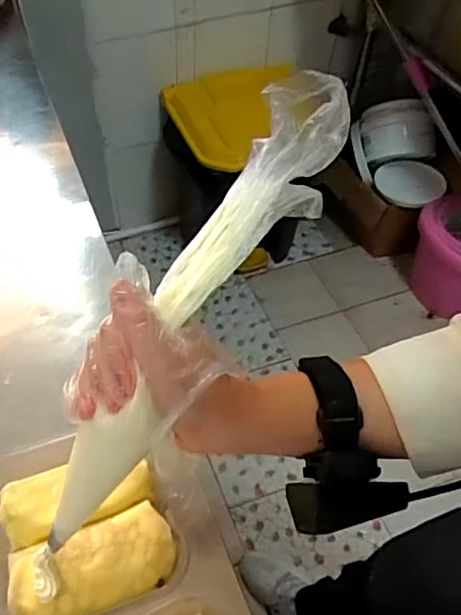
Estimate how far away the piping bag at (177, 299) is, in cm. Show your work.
Endpoints: (322, 72), (59, 547)
Physical size ≈ 35.5 cm
Apparent size = √((322 - 59)² + (547 - 72)²) = 543 px
Focal length ≈ 560 px
Depth = focal length · physical size / apparent size = 560 · 35.5 / 543 = 36.6 cm
